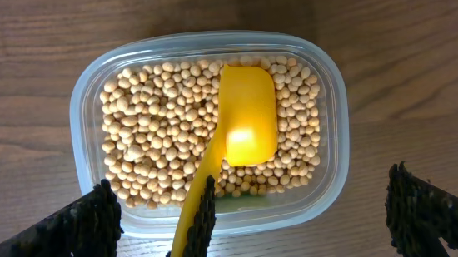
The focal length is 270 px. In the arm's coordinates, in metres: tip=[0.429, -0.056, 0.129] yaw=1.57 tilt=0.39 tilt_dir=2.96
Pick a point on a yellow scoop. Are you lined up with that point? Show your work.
Yellow scoop: at (242, 143)
Going straight down, the gripper lands at: (237, 160)
Error right in the image ≈ 0.002 m
Error up in the image ≈ 0.011 m
Image right, in the arm's axes = (cos(yaw), sin(yaw)) = (cos(1.57), sin(1.57)) = (0.001, 1.000)
Image up, in the arm's axes = (-sin(yaw), cos(yaw)) = (-1.000, 0.001)
Move = error right × image right + error up × image up = 0.002 × (0.001, 1.000) + 0.011 × (-1.000, 0.001) = (-0.011, 0.002) m
Goal = tip + move = (0.429, -0.056) + (-0.011, 0.002) = (0.418, -0.054) m
Length of the move = √((-0.011)² + 0.002²) = 0.011 m
Lined up (within 0.02 m)? 0.011 < 0.02, so yes
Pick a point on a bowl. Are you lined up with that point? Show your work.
Bowl: at (248, 214)
Going straight down, the gripper lands at: (237, 160)
Error right in the image ≈ 0.007 m
Error up in the image ≈ -0.037 m
Image right, in the arm's axes = (cos(yaw), sin(yaw)) = (cos(1.57), sin(1.57)) = (0.001, 1.000)
Image up, in the arm's axes = (-sin(yaw), cos(yaw)) = (-1.000, 0.001)
Move = error right × image right + error up × image up = 0.007 × (0.001, 1.000) + (-0.037) × (-1.000, 0.001) = (0.037, 0.007) m
Goal = tip + move = (0.429, -0.056) + (0.037, 0.007) = (0.466, -0.049) m
Length of the move = √(0.037² + 0.007²) = 0.038 m
Lined up (within 0.02 m)? 0.038 ≥ 0.02, so no
